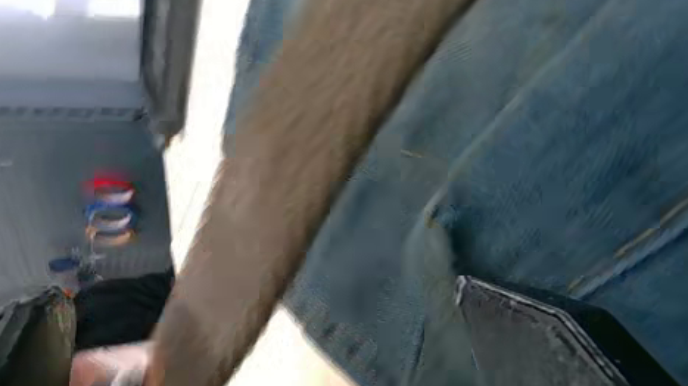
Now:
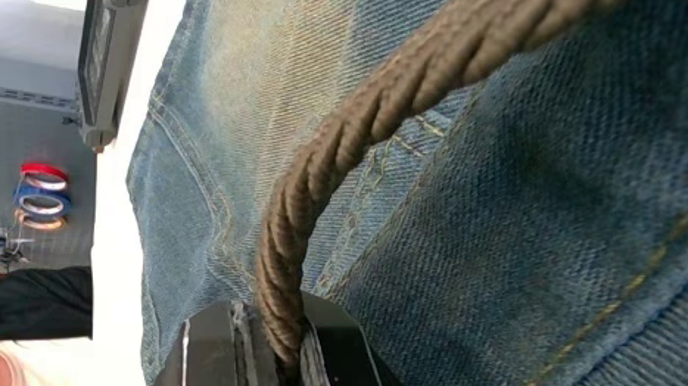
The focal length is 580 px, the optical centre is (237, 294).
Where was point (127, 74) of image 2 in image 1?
[189, 60]
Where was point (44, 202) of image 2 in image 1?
[113, 215]
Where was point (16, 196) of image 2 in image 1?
[87, 214]
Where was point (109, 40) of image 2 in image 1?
[170, 29]
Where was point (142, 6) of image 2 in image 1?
out of view
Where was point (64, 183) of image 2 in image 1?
[131, 192]
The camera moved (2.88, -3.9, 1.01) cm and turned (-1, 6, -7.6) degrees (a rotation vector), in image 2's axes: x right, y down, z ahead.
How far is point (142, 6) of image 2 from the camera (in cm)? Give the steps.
In image 1: out of view, so can't triangulate
Depth ≈ 47.1 cm
